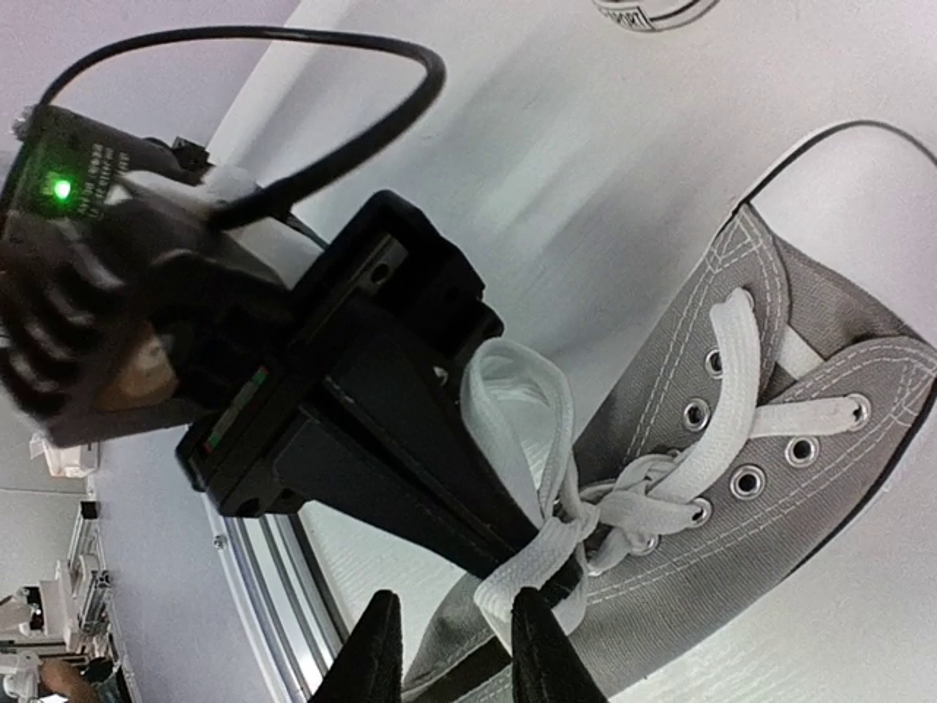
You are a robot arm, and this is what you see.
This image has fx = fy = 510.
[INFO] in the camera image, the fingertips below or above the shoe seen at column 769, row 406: Below.
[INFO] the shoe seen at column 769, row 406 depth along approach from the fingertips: 0.027m.
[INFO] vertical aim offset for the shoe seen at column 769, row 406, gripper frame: 0.029m up.
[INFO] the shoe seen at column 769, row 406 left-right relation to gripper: Right.
